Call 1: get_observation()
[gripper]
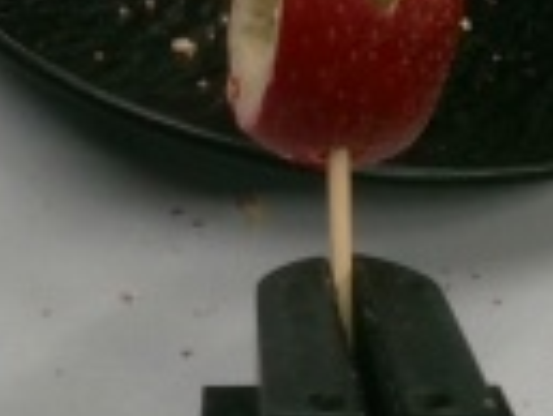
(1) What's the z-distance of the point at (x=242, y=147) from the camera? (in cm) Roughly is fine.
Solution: ~16 centimetres
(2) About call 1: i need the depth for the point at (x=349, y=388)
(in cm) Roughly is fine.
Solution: ~8 centimetres
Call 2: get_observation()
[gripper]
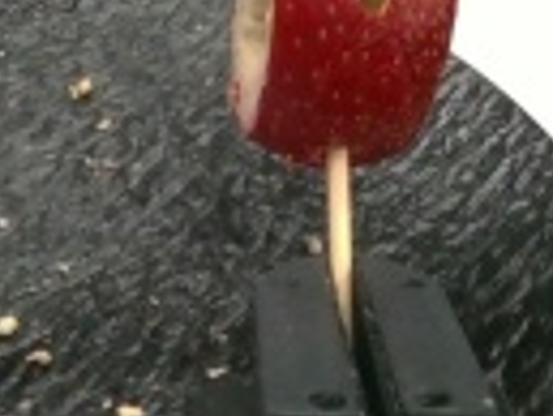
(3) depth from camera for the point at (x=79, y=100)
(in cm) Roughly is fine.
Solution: ~23 centimetres
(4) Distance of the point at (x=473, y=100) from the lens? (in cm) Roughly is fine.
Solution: ~26 centimetres
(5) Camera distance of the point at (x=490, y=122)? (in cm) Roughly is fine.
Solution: ~25 centimetres
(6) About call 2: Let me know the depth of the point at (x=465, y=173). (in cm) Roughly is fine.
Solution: ~24 centimetres
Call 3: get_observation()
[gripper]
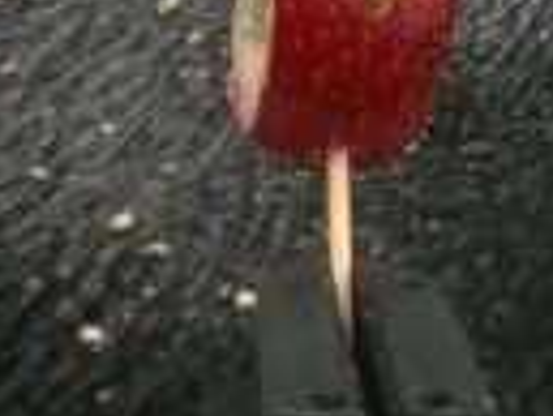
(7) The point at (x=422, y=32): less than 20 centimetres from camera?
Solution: Yes
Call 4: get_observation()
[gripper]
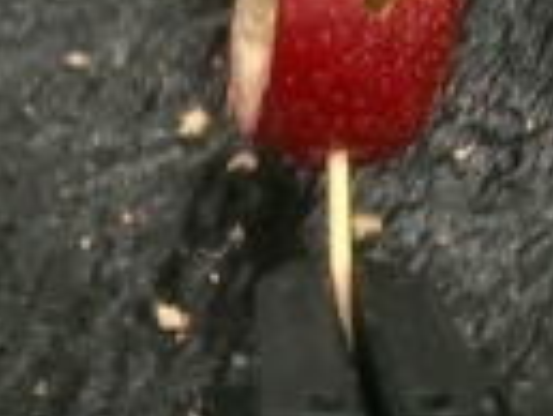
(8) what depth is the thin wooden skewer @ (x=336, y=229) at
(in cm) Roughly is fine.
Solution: ~10 centimetres
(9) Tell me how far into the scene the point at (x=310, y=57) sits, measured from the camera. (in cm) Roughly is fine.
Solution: ~10 centimetres
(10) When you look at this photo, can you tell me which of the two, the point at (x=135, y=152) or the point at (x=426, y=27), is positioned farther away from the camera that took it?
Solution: The point at (x=135, y=152)
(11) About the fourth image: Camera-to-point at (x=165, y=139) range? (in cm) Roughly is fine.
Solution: ~14 centimetres
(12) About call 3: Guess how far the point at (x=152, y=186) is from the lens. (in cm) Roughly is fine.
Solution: ~19 centimetres
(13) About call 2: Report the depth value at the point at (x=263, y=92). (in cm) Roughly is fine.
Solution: ~10 centimetres
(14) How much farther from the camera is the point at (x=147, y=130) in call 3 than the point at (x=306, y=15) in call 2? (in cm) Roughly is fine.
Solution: 11 centimetres
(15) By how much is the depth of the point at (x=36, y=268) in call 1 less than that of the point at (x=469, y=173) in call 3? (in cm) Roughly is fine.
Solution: 6 centimetres
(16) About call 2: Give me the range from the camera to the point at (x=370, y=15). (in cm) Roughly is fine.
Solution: ~9 centimetres
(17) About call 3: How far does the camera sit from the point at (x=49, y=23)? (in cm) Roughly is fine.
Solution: ~22 centimetres
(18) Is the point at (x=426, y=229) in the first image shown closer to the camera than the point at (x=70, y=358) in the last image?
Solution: No
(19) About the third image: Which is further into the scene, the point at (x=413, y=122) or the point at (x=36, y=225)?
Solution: The point at (x=36, y=225)
